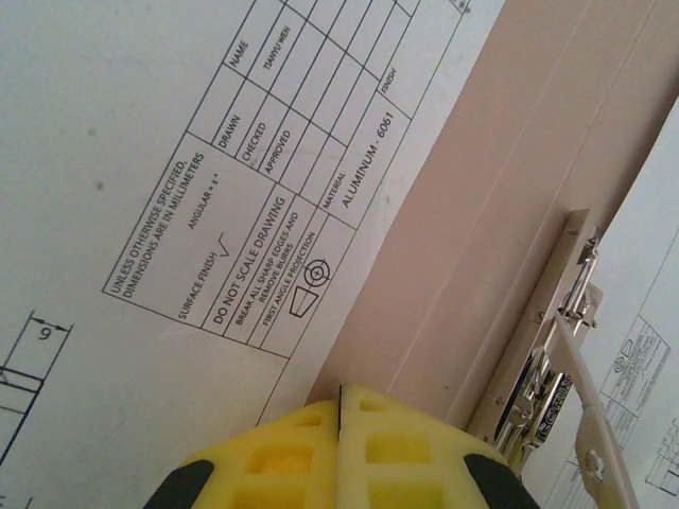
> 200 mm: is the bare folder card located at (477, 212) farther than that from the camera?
Nope
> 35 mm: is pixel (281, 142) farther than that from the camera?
Yep
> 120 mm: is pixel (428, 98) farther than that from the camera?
Nope
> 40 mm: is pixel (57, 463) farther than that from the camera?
Yep
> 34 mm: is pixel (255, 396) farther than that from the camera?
Yep
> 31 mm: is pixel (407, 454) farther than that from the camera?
Yep
